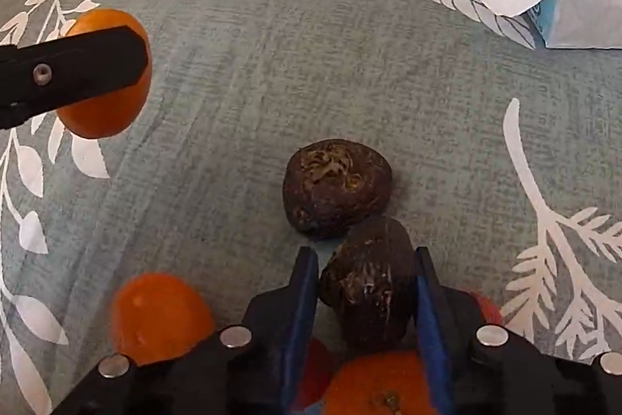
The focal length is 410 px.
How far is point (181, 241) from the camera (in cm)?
15.2
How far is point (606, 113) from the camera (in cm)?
17.5
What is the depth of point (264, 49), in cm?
20.0
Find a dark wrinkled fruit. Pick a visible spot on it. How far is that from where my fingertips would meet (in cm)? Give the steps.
Where the fingertips would meet: pixel (363, 271), depth ≈ 12.9 cm
Dark wrinkled fruit: pixel (368, 288), depth ≈ 10.4 cm
Ahead = object depth − fingertip depth = 10.4 − 12.9 = -2.5 cm
Right of the fingertips ≈ 0.1 cm
Down from the fingertips ≈ -0.2 cm
Distance = √(ahead² + right² + down²) = √((-2.5)² + 0.1² + (-0.2)²) = 2.5 cm
